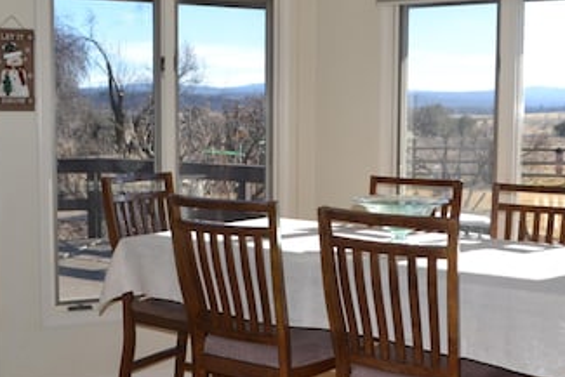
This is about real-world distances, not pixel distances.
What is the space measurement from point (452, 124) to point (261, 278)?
203cm

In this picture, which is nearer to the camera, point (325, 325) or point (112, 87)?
point (325, 325)

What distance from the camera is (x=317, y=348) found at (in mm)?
2953

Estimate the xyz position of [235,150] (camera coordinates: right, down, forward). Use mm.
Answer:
(-251, -205, 4692)

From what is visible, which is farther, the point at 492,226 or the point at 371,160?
the point at 371,160

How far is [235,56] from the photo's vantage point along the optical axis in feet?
15.2

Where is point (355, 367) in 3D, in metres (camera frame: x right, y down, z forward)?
(0.22, 0.53, 2.62)

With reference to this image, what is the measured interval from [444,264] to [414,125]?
198 cm

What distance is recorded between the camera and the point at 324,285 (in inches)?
102

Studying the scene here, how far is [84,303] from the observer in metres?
4.33

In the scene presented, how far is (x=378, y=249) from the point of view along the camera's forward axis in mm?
2383

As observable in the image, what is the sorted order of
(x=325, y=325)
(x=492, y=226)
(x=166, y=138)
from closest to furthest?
1. (x=325, y=325)
2. (x=492, y=226)
3. (x=166, y=138)

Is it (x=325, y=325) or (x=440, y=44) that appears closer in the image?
(x=325, y=325)

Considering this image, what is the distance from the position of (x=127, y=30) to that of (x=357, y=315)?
2.27 meters

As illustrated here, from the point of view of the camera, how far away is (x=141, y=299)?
3.74 m

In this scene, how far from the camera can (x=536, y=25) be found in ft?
13.6

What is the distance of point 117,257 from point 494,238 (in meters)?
1.48

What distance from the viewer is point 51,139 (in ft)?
13.7

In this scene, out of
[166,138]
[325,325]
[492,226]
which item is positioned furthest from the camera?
[166,138]

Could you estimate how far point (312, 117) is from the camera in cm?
481

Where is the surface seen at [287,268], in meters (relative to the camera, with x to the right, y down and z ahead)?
(0.02, 0.26, 2.90)

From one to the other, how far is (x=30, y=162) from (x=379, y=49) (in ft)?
6.05

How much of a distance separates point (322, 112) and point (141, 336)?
153 cm
